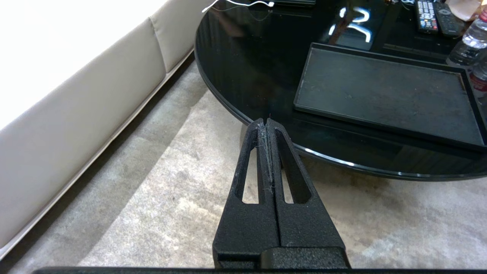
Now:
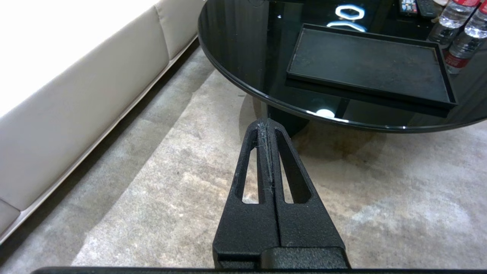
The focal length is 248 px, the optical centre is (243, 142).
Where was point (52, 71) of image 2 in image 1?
[32, 96]
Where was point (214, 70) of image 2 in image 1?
hidden
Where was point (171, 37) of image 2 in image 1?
[168, 49]
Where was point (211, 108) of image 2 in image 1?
[210, 125]
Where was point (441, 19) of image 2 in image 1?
[465, 38]
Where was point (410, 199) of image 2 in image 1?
[426, 232]
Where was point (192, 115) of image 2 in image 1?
[190, 133]
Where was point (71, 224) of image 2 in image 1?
[56, 257]
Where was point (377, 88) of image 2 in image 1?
[397, 124]
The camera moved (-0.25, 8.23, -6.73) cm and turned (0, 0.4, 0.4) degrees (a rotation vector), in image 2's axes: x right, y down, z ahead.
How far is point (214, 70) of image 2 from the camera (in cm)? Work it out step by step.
In image 1: hidden, so can't triangulate
Estimated depth: about 130.8 cm
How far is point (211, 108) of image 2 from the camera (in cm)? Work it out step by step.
In image 1: (210, 125)
Lens distortion: small
Without the rotation = (210, 125) rotated by (0, -0.4, -0.4) degrees = (208, 125)
Parallax in y = 125 - 108 = 17 px
Pixels from centre = 125 - 142 = -17 px
Depth = (focal length * move down - pixels from centre * move ahead) / parallax = (248 * 8.23 - (-17) * (-6.73)) / 17 = (2041.04 - 114.41) / 17 = 1926.63 / 17 = 113.3 cm
